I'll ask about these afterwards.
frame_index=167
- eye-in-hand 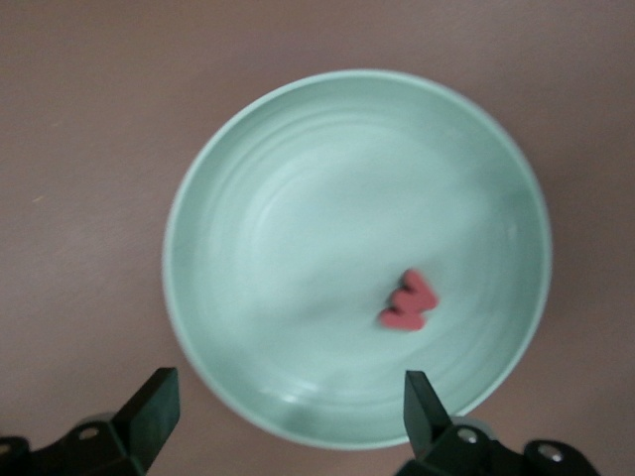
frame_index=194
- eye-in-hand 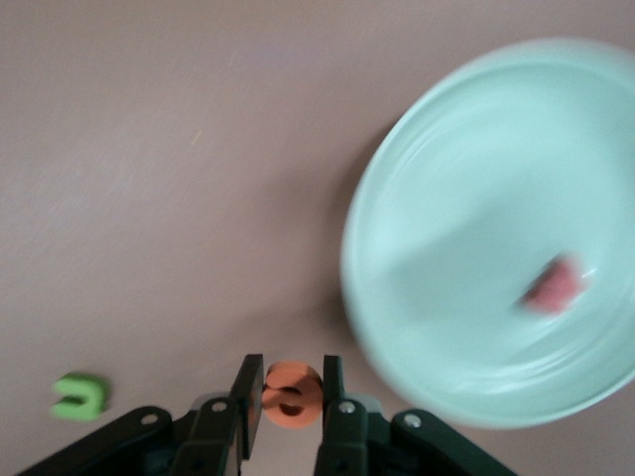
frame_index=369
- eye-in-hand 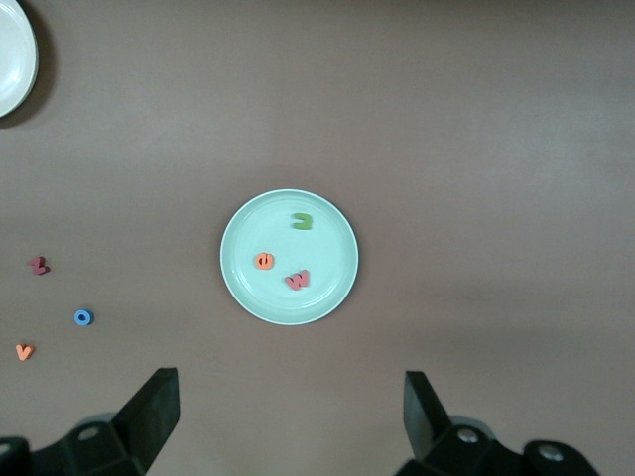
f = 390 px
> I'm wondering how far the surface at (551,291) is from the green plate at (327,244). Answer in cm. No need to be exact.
Around 34 centimeters.
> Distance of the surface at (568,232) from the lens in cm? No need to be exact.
Around 56 centimeters.
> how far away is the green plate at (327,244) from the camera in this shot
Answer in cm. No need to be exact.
Around 57 centimeters.
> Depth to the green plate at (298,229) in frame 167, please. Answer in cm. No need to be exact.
Around 21 centimeters.
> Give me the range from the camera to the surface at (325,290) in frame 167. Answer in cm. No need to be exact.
Around 22 centimeters.
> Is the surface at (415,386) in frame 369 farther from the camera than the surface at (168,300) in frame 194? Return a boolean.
False
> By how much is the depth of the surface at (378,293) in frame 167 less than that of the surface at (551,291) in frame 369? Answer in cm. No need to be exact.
35 centimeters.
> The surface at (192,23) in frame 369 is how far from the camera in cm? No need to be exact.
Around 54 centimeters.
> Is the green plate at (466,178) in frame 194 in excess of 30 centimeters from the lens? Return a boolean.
False
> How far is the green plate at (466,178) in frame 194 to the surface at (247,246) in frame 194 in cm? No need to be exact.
Around 13 centimeters.
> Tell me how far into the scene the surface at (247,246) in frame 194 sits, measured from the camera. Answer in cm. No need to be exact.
Around 21 centimeters.
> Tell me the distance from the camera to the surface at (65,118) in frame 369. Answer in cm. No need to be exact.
Around 56 centimeters.
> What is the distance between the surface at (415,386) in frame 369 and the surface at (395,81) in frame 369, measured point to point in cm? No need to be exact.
Around 50 centimeters.
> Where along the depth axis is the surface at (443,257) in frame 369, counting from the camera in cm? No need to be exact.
Around 57 centimeters.
